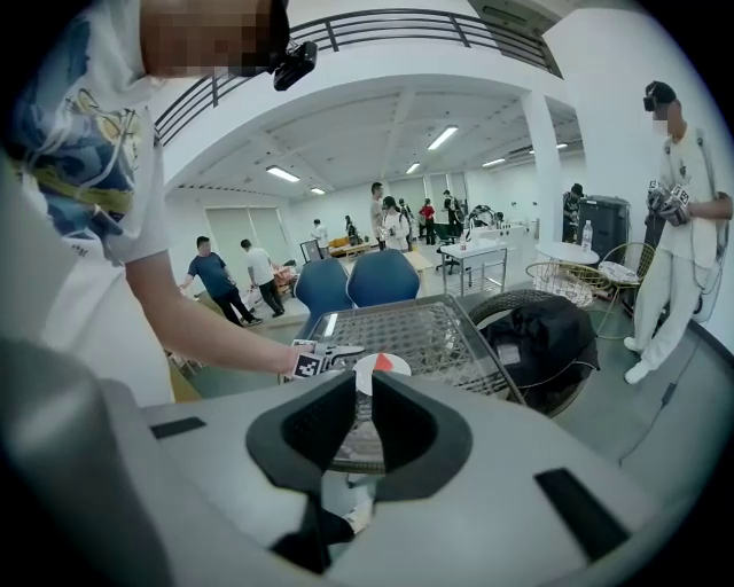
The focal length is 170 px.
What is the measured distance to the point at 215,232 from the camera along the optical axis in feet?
9.153

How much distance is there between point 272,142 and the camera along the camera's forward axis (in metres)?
1.848

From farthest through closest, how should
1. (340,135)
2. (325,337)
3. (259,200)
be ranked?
(259,200)
(340,135)
(325,337)

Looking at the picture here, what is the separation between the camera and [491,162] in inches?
165.63

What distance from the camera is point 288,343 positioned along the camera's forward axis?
185.6 cm

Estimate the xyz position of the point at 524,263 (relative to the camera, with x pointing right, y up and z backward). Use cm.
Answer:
(334.4, 52.6, -293.0)

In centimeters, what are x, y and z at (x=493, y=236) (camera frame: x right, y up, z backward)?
(283.0, 114.9, -331.4)

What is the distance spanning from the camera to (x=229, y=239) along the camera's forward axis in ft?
10.702

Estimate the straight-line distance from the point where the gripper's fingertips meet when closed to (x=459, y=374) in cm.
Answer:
39.0

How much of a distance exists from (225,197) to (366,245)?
155.26 inches

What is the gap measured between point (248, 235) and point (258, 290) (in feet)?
5.146

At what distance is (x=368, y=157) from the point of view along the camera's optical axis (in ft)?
12.231

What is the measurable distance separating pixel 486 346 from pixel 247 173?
169.24 inches

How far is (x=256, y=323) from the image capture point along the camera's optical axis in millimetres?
2504

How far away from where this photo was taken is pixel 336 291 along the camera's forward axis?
1.199 meters

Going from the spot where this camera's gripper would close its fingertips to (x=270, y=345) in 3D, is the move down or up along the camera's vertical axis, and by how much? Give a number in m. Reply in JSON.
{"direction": "down", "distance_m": 0.069}

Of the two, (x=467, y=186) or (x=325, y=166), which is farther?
(x=467, y=186)

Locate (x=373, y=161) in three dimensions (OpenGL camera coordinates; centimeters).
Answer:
(14.4, 338.9, -402.2)

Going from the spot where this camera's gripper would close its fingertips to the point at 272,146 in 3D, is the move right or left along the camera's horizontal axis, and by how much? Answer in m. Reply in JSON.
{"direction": "left", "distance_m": 1.354}

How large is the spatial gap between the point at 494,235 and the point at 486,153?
317.8 cm

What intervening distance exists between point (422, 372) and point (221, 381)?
205.1cm

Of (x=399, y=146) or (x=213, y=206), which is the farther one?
(x=399, y=146)

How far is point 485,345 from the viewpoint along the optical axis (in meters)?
0.417

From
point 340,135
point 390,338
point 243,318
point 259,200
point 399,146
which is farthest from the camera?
point 259,200

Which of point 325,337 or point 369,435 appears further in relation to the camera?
point 325,337

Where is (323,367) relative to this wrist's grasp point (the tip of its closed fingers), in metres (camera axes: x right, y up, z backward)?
(-0.084, -0.112, -0.228)

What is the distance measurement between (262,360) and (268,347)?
0.097 feet
